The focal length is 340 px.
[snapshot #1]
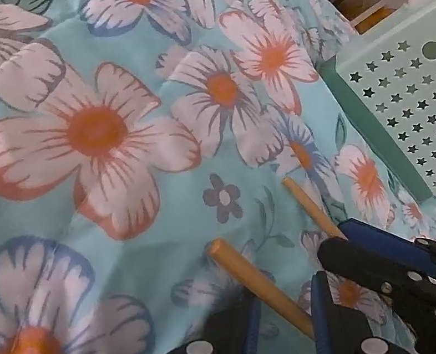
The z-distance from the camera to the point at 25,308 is 69mm.
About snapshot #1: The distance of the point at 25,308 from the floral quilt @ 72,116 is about 58mm.
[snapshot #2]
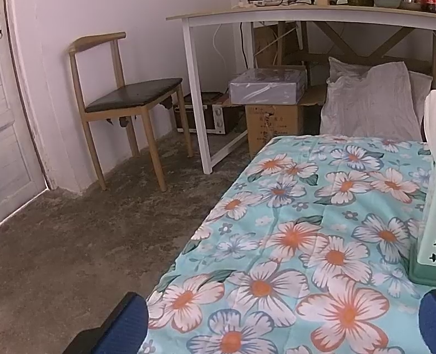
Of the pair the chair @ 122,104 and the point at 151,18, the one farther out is the point at 151,18.
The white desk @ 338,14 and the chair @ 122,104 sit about 908mm from each other.
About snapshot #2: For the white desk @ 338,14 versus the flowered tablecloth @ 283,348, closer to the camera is the flowered tablecloth.
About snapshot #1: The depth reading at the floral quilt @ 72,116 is 100mm.
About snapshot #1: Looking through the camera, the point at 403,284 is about 121mm away.
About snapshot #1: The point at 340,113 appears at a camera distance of 213mm.
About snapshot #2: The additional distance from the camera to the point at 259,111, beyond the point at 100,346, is 1367mm.
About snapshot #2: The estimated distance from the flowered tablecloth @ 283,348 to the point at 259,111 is 1290mm.
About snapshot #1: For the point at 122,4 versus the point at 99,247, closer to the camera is the point at 99,247.
